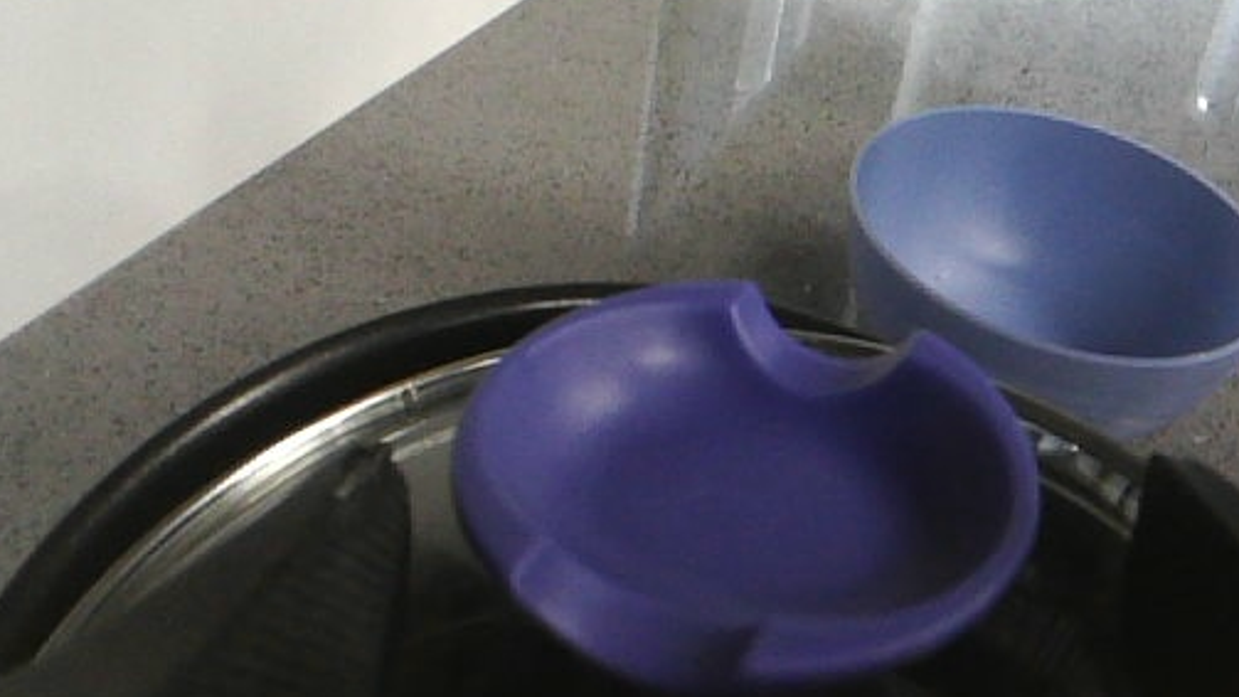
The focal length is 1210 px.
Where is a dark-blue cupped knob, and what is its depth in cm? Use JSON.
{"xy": [730, 483], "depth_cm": 13.4}
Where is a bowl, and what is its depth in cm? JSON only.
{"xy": [1077, 252], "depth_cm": 48.9}
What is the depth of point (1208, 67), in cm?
70.6
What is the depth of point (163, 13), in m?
0.40
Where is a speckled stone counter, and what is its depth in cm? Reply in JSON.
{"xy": [506, 116], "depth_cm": 53.0}
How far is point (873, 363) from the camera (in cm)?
14.4
